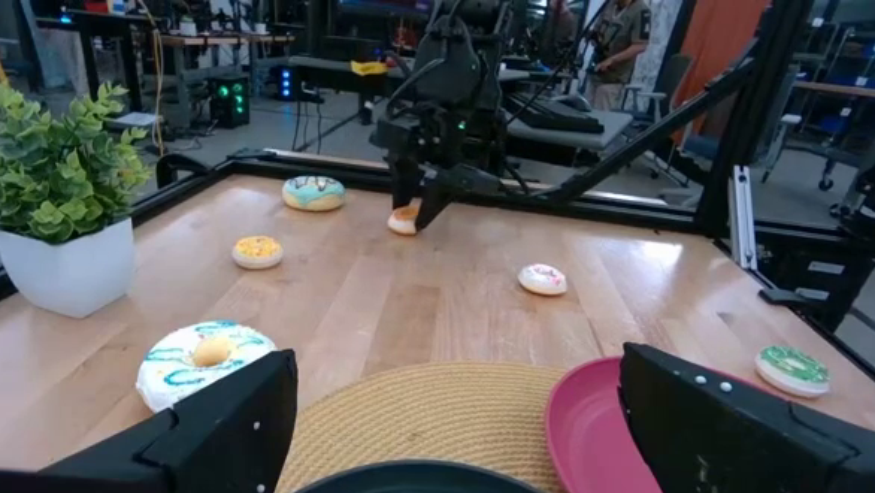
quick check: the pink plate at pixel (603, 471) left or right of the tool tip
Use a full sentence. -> The lateral correction needed for the pink plate at pixel (603, 471) is to the right.
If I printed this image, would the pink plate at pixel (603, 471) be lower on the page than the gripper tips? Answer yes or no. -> Yes.
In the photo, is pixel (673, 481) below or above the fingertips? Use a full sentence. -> In the photo, pixel (673, 481) is below the fingertips.
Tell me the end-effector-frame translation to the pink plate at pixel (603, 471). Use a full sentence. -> Shift 105 mm to the right, 152 mm down and 133 mm forward.
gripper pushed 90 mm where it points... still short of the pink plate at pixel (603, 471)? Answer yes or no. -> yes
